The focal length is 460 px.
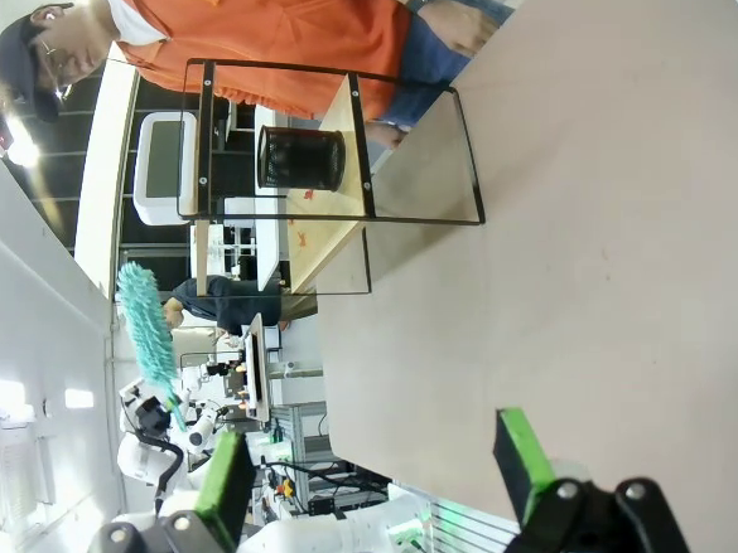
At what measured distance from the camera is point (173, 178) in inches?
19.48

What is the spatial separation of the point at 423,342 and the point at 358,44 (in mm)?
497

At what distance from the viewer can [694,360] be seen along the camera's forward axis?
284 millimetres

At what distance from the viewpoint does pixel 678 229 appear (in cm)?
29.9

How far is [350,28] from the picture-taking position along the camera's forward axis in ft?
2.149

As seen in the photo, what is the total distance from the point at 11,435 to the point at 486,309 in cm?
304.4

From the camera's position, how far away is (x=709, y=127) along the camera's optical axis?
0.261 meters

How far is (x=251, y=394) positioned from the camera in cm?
244.8

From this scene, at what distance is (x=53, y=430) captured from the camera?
283.0 centimetres

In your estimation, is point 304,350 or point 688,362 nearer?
point 688,362

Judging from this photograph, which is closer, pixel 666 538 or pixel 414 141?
pixel 666 538

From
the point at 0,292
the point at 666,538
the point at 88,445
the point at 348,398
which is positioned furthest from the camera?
the point at 88,445

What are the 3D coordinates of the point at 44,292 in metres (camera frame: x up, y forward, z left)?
(-0.113, 2.991, 2.609)

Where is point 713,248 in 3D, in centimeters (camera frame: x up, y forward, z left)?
(2.3, 26.9, -25.8)

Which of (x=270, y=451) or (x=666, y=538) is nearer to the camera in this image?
(x=666, y=538)

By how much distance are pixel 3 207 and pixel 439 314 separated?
296.6 centimetres

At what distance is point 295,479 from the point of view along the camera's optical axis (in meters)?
2.134

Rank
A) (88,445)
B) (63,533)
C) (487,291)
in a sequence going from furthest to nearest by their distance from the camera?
(88,445) > (63,533) > (487,291)

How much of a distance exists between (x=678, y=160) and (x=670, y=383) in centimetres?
17.9

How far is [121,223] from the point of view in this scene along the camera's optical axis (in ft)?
15.873

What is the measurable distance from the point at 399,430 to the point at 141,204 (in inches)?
22.83

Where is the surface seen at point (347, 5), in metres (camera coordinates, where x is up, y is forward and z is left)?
(0.428, 0.626, 0.031)

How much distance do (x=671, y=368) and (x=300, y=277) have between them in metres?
0.604
